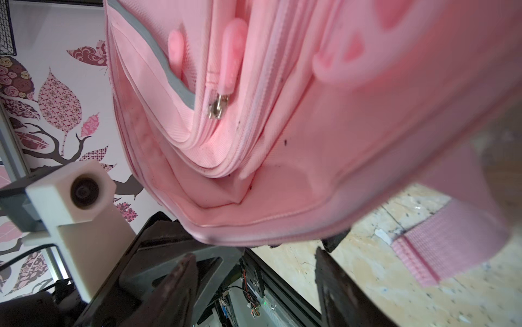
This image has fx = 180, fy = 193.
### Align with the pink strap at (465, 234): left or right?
right

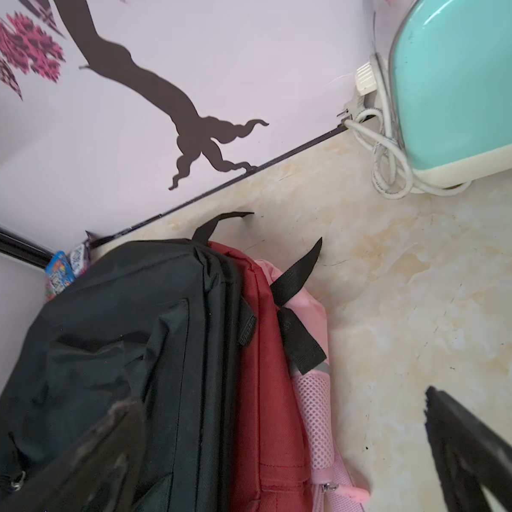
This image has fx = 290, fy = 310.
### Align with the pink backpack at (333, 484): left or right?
right

